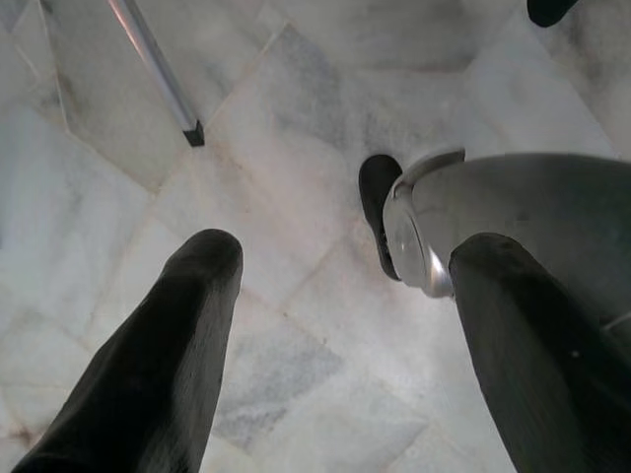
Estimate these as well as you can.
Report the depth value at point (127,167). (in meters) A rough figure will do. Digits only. 0.55
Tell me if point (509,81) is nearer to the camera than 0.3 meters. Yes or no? No
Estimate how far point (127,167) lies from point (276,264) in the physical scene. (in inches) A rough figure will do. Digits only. 10
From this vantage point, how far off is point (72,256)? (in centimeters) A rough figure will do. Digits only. 58
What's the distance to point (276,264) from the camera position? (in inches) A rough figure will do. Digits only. 22
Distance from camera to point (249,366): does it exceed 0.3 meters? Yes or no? Yes
